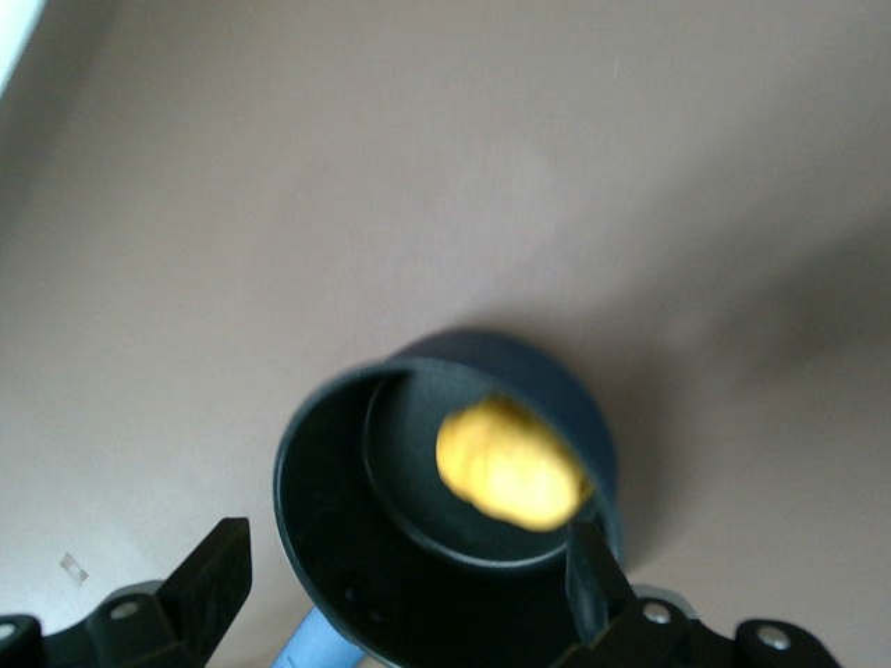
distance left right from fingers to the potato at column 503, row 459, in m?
right: 0.038 metres

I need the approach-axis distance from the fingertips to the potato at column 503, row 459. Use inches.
3.6 inches

